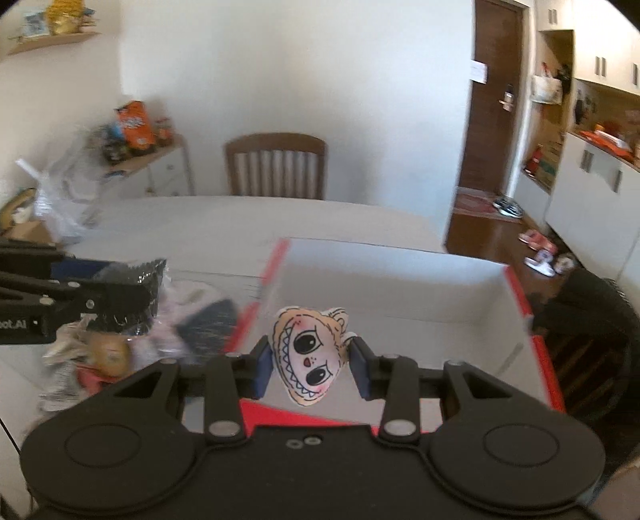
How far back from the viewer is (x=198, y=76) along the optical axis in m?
1.047

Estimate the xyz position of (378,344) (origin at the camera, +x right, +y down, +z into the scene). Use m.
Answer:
(0.079, 0.087, 0.356)

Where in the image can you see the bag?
(140, 280)

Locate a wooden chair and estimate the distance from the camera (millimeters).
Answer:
(276,166), 1285 millimeters

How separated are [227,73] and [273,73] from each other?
0.684ft

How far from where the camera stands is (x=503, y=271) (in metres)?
0.309

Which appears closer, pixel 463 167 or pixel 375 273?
pixel 375 273

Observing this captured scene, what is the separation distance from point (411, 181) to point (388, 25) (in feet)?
2.314

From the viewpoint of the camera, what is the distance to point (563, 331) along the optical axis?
0.459 metres

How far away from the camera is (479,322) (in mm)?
365

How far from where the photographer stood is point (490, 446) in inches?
1.73

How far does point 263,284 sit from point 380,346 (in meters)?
0.165

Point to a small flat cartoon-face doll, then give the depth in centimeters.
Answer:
(308, 356), 13.0 centimeters

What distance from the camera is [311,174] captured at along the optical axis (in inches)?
49.99

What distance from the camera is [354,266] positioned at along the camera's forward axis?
1.170 ft

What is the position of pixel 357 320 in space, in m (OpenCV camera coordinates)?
(0.057, 0.062, 0.389)

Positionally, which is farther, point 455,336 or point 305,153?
point 305,153

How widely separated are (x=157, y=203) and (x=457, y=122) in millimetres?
1171

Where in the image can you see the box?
[399,288]

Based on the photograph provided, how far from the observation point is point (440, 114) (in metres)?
1.038

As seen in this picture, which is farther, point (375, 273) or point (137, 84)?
point (137, 84)
